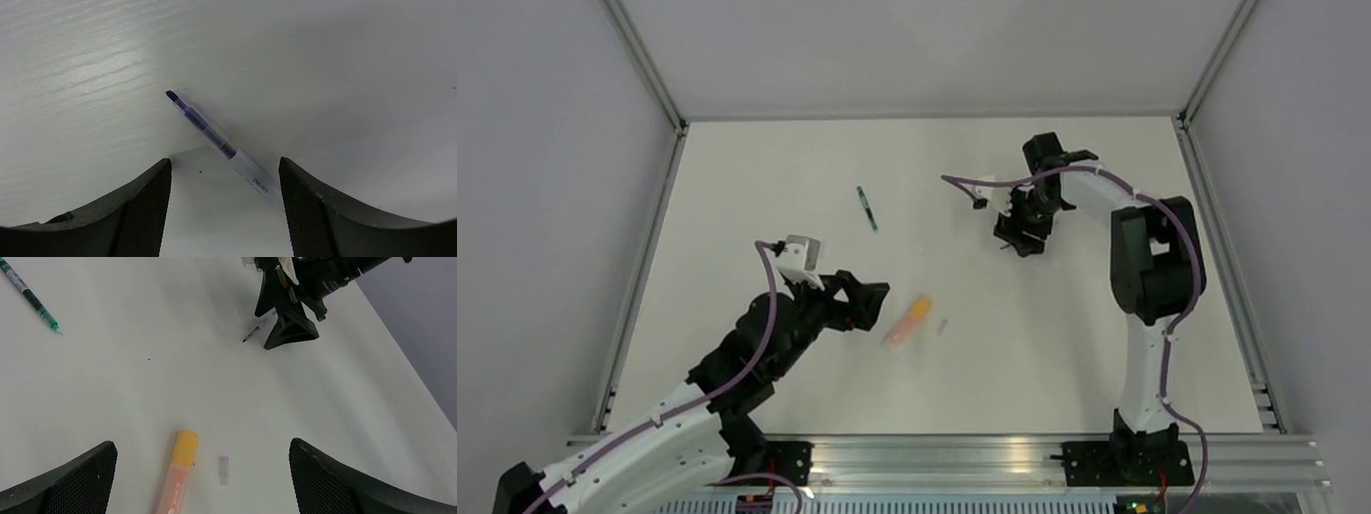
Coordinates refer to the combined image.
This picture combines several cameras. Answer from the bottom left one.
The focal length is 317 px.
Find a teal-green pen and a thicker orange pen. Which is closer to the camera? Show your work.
Teal-green pen: pixel (25, 291), depth ≈ 34.7 cm
Thicker orange pen: pixel (169, 498), depth ≈ 30.5 cm
Comparison: 30.5 < 34.7
Answer: thicker orange pen
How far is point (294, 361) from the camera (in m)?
0.496
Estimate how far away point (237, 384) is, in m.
0.425
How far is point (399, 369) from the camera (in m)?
0.623
